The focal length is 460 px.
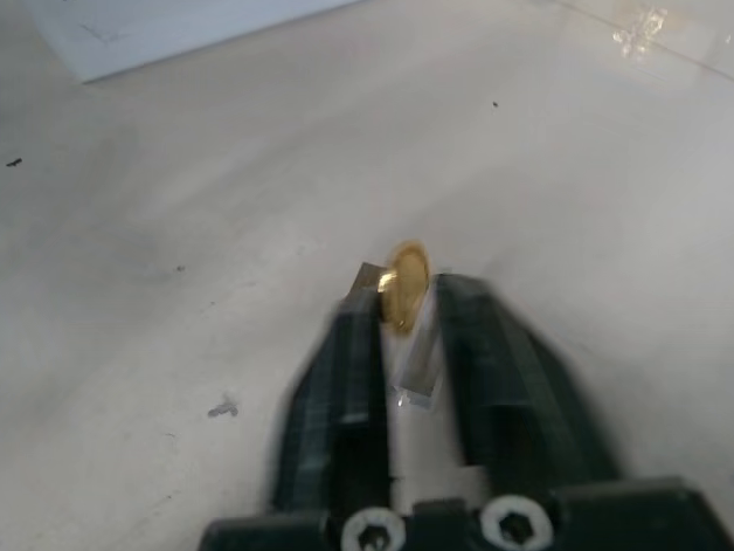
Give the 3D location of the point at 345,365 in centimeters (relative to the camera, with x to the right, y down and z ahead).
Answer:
(-0.3, 1.4, 7.4)

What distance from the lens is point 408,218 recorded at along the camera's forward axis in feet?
0.512

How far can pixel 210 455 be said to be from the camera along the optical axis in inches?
4.60

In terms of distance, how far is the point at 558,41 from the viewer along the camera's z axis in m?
0.213

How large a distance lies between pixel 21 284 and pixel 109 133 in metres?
0.072

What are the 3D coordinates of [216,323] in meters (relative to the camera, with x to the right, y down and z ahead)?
(-0.045, 0.014, 0.137)

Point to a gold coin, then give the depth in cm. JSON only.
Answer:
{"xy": [408, 282], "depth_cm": 10.4}

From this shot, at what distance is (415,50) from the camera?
0.211 m

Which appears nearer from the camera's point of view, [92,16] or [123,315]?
[123,315]

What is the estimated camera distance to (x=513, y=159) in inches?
6.72

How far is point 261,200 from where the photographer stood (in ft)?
0.531

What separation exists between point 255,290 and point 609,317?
0.347 ft

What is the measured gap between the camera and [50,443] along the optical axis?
118 mm

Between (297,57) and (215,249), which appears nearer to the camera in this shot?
(215,249)

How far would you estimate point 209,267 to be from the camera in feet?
0.483

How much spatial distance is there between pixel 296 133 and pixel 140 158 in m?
0.060

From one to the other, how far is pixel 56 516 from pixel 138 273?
6.9 cm

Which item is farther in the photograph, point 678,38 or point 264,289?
point 678,38
